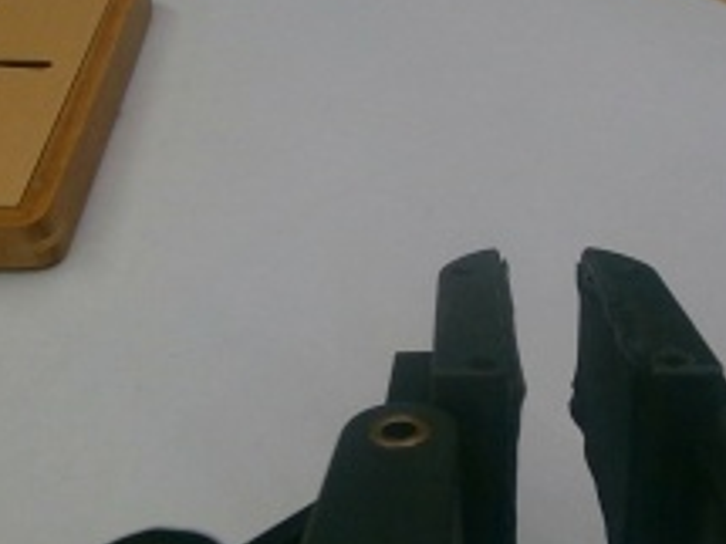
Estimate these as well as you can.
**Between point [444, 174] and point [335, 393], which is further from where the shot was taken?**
Point [444, 174].

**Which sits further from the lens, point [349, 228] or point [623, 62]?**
Point [623, 62].

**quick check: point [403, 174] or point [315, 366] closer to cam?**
Point [315, 366].

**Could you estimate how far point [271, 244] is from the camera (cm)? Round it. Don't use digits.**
Twenty-five centimetres.

